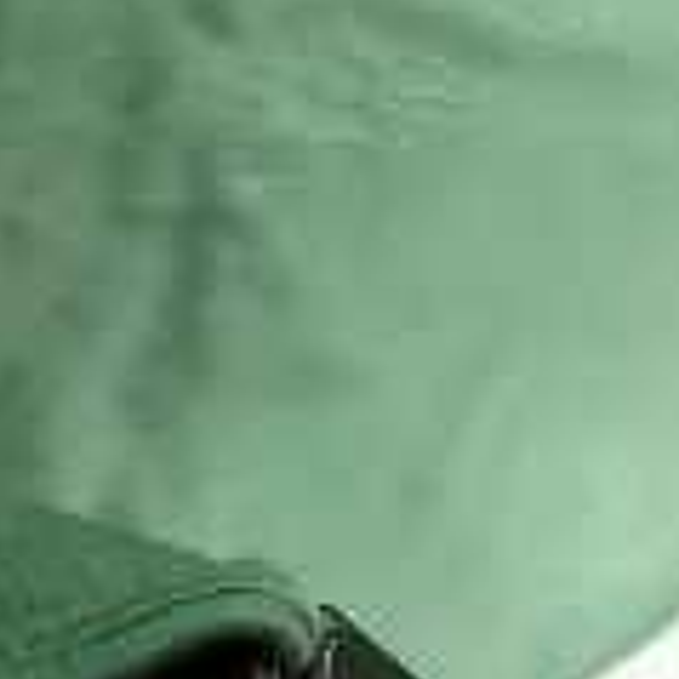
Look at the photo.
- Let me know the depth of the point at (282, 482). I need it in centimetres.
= 23.2
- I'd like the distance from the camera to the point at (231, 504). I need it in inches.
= 8.8
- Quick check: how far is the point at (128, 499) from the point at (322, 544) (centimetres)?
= 5.3
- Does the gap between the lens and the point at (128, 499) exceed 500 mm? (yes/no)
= No
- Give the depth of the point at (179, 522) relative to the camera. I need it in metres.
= 0.214
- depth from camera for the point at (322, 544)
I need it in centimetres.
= 24.6
